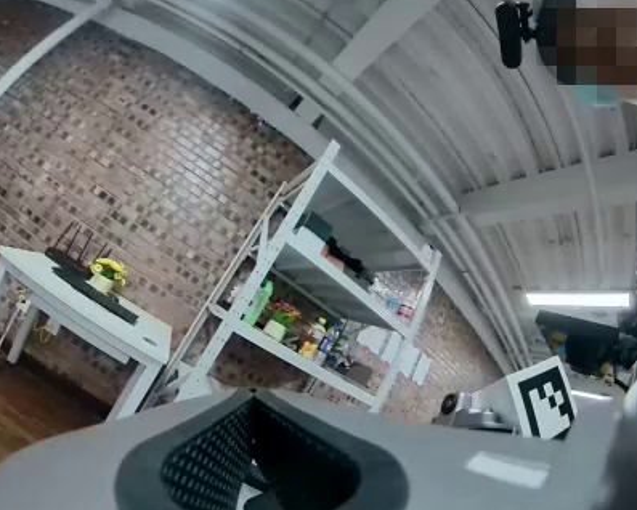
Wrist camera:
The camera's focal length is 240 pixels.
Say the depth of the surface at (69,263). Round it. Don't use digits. seventy-six centimetres
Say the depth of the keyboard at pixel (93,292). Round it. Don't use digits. seventy-two centimetres
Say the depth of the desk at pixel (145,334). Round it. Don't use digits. eighty-one centimetres
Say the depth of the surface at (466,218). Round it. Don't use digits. two hundred seven centimetres
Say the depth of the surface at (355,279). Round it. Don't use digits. one hundred twenty-four centimetres
